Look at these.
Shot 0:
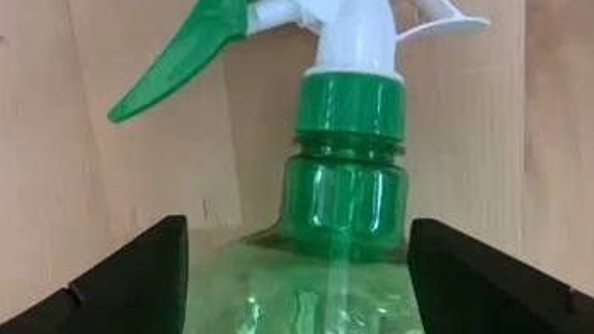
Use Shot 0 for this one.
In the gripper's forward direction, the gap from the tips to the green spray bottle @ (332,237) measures 1.2 cm.
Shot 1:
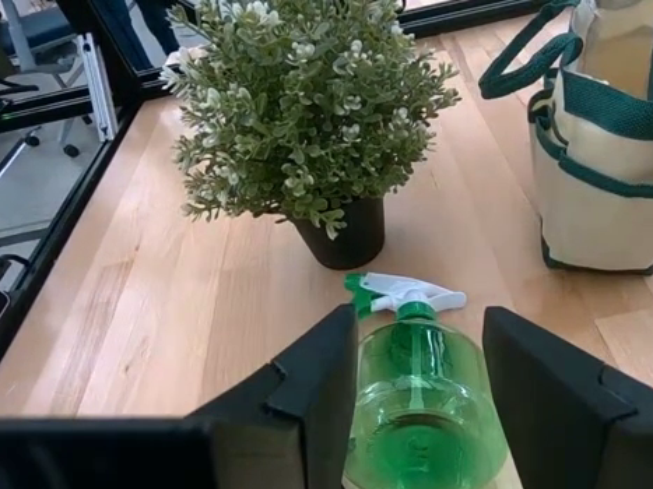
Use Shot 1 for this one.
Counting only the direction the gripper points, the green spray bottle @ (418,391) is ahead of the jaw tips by 7.2 cm.
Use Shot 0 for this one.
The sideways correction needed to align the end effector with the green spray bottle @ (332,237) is 0.7 cm to the right.
